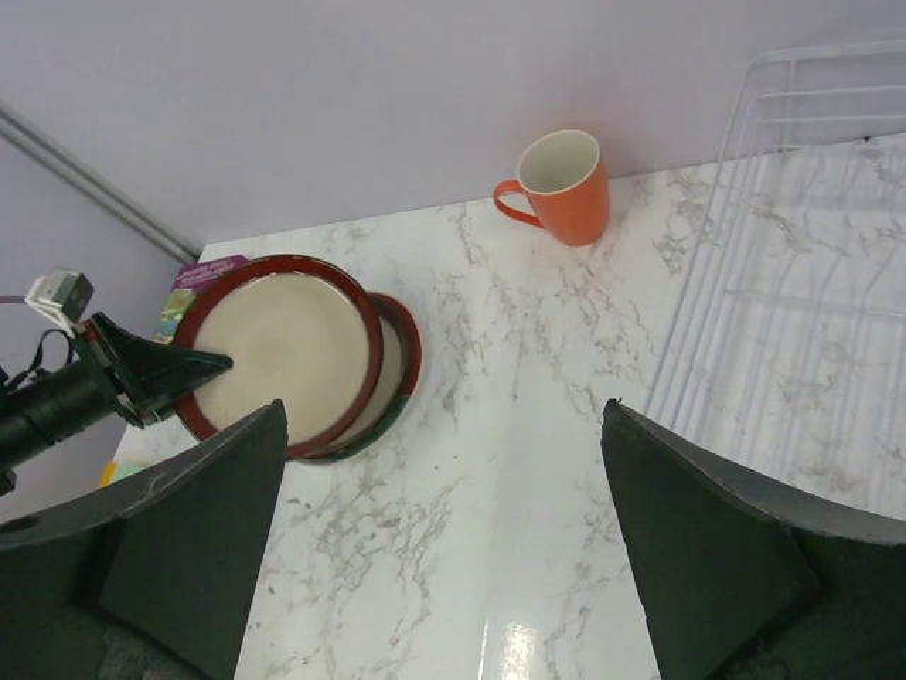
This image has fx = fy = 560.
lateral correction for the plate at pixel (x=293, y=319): Left 15.5 centimetres.
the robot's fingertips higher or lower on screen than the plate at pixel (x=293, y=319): Lower.
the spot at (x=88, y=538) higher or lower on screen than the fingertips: Lower.
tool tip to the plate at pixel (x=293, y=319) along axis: 30.1 centimetres.
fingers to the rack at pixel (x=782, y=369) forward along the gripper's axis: 19.9 centimetres.
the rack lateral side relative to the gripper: Right.
